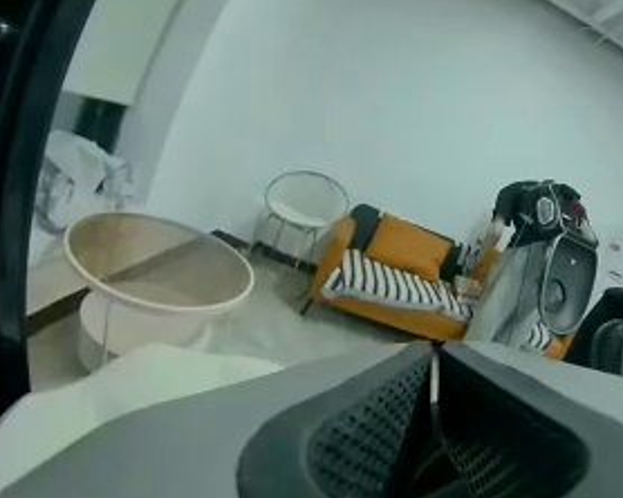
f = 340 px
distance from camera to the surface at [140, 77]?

Maybe 1354 millimetres.

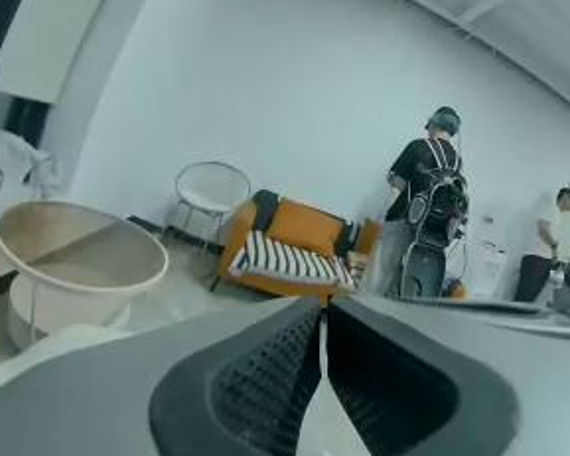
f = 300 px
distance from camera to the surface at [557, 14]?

Maybe 1416 millimetres.

